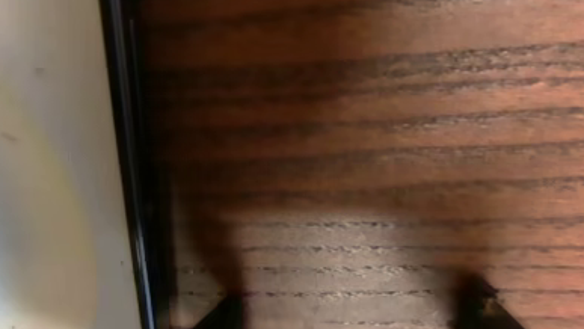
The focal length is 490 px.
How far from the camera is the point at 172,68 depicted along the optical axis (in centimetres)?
7.7

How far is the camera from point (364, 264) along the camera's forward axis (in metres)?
0.091

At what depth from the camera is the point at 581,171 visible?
0.079 m

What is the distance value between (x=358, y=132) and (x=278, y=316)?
0.042 meters

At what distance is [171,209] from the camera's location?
8.9cm

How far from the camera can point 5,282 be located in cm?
10.0

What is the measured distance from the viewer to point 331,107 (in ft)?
0.255

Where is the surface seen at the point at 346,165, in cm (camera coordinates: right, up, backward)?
(0.9, 0.0, -8.2)

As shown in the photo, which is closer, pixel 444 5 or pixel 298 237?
pixel 444 5

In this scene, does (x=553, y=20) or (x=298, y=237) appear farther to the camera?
(x=298, y=237)

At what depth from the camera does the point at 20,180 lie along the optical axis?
3.47 inches

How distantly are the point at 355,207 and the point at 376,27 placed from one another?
3.1cm

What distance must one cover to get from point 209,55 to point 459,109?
0.040m

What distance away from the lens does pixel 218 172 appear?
0.279ft

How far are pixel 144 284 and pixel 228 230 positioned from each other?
21 millimetres

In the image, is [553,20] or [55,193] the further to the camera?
[55,193]

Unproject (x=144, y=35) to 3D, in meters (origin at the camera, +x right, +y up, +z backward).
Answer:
(-0.022, 0.019, -0.075)

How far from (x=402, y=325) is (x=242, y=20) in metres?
0.066

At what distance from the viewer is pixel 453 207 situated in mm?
84

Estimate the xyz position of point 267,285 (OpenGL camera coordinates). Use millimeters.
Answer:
(-4, -23, -95)
